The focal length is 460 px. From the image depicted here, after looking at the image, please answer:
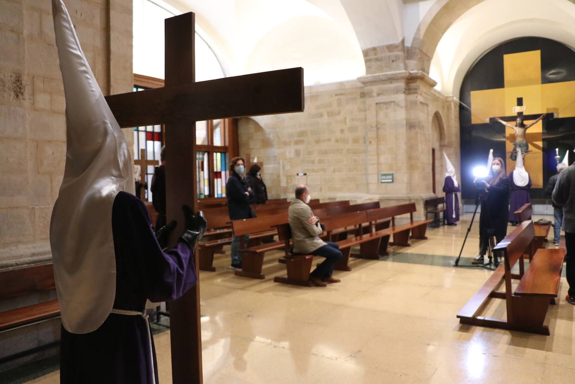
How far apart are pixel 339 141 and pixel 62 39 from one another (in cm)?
1161

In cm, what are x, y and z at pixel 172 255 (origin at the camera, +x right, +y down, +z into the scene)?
(-41, 23, 164)

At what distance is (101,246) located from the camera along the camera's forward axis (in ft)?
5.02

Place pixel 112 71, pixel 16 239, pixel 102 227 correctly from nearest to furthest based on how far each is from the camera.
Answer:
pixel 102 227 < pixel 16 239 < pixel 112 71

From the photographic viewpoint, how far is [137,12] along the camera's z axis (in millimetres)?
10680

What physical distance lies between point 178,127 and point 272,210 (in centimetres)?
681

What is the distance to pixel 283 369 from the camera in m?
3.27

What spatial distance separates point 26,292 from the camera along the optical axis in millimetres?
3438

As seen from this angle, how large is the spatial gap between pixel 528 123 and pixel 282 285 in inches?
514

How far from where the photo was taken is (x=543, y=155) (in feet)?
50.2

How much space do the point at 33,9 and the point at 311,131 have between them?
10166 millimetres

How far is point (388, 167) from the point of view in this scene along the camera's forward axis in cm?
1152

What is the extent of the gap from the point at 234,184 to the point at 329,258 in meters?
1.91

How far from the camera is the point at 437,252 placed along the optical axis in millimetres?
7965

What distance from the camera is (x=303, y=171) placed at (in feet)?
44.6

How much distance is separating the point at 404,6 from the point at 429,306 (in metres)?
8.84

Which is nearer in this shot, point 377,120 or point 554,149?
point 377,120

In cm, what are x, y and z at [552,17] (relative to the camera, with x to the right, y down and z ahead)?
(795, -523, 1373)

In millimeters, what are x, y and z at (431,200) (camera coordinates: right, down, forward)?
(3677, 219, 11695)

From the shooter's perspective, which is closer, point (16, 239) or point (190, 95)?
point (190, 95)

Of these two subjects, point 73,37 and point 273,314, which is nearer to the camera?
point 73,37

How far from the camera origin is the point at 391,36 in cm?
1106

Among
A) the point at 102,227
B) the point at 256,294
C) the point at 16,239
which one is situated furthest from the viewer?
the point at 256,294
